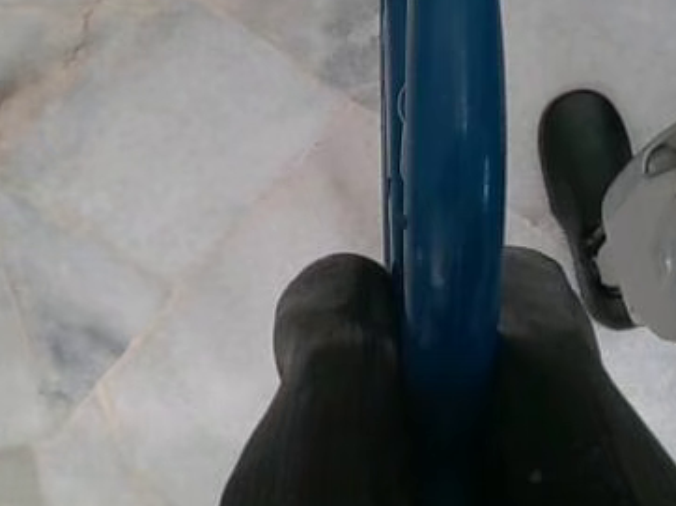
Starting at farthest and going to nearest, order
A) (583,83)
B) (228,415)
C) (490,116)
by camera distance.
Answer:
(228,415), (583,83), (490,116)

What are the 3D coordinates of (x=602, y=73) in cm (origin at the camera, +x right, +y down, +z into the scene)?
(20.6, -13.9, 57.6)

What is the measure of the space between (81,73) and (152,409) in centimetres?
30.0

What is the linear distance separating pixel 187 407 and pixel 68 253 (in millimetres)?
174

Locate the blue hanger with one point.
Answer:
(450,92)

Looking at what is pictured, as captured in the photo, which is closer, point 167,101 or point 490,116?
point 490,116

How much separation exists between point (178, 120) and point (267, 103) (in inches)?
3.11

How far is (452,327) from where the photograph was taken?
0.07 meters

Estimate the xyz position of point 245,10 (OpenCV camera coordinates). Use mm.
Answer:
(-74, -196, 613)

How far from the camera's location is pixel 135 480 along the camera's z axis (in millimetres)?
696

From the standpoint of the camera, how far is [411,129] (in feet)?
0.23

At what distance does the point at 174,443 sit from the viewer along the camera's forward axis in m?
0.68

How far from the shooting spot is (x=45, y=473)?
2.335 ft

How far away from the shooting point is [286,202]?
62.9 centimetres

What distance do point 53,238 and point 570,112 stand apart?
1.485ft

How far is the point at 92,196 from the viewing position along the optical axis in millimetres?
661

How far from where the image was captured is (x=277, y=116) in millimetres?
621
